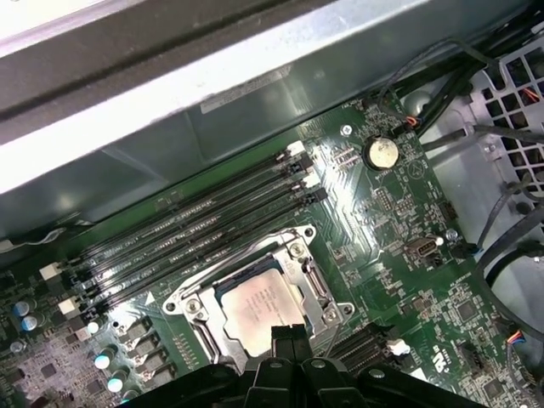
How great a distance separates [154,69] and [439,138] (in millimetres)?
239

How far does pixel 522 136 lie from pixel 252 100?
20.1 cm

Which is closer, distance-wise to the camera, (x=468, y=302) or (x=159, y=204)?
(x=159, y=204)

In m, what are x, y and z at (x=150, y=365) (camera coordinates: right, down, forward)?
(-0.068, 0.090, 0.189)

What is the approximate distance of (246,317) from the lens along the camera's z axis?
0.198 m

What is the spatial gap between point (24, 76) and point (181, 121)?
0.050 metres

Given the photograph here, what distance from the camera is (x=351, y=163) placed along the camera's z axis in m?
0.217

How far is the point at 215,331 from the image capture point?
0.197 metres

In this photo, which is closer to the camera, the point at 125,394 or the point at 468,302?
the point at 125,394

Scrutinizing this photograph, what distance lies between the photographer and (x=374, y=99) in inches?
8.57

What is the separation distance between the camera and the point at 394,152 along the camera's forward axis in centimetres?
21.5

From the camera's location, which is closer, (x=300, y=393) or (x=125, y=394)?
(x=300, y=393)

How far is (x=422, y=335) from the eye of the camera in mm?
223

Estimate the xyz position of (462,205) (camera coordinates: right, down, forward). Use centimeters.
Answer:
(14.0, -0.2, 24.4)

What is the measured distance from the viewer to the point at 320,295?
0.206m

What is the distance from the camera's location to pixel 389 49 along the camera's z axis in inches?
5.67

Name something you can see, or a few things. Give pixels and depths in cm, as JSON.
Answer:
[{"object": "pale silvery square cpu", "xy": [259, 308], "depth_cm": 19.8}, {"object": "green circuit board", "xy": [408, 290], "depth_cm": 22.2}]
